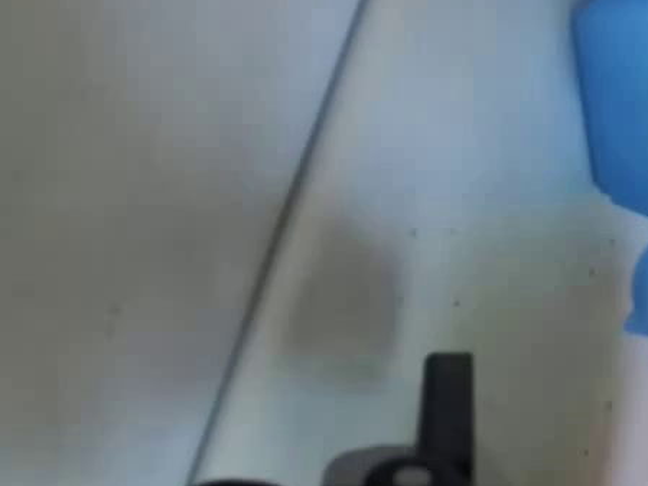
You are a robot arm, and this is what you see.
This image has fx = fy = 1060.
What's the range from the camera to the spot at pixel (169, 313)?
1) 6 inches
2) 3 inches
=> 1
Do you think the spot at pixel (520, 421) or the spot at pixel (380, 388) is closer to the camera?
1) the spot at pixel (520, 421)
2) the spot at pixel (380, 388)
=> 2
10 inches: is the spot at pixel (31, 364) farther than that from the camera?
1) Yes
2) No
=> 2
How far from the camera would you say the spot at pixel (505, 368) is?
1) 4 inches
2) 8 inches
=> 2
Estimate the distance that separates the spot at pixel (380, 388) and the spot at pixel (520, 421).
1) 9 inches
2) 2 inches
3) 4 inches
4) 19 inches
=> 2
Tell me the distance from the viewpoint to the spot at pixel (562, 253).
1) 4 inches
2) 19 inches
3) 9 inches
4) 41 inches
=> 3
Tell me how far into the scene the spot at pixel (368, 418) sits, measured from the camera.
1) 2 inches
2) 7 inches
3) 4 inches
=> 2
